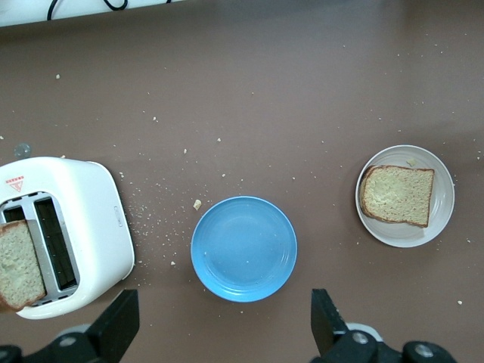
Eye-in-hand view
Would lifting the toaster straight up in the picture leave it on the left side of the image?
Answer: yes
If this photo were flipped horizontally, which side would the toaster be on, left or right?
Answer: right
